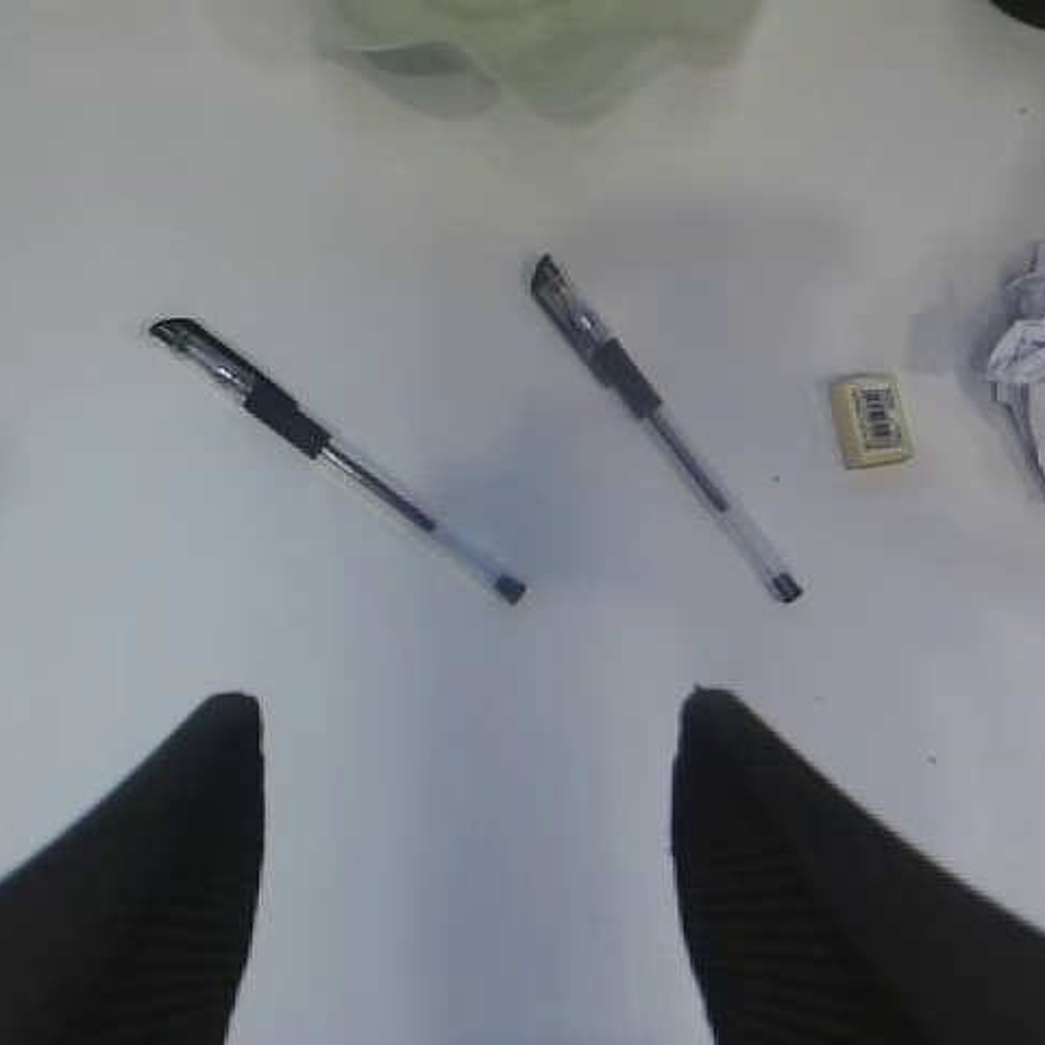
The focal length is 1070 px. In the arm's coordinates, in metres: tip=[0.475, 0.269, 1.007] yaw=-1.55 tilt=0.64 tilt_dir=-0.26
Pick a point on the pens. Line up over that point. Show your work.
Pens: pixel (334, 456)
Where the gripper would land: (311, 756)
Gap right in the picture ≈ 0.003 m
Gap up in the picture ≈ 0.097 m
Picture right, in the arm's axes = (cos(yaw), sin(yaw)) = (cos(-1.55), sin(-1.55)) = (0.021, -1.000)
Picture up, in the arm's axes = (-sin(yaw), cos(yaw)) = (1.000, 0.021)
Move = gap right * picture right + gap up * picture up = 0.003 * (0.021, -1.000) + 0.097 * (1.000, 0.021) = (0.097, -0.001) m
New position = tip + move = (0.475, 0.269) + (0.097, -0.001) = (0.572, 0.268) m
Length of the move = sqrt(0.097^2 + (-0.001)^2) = 0.097 m
Lined up before moving (within 0.02 m)? 0.097 >= 0.02, so no
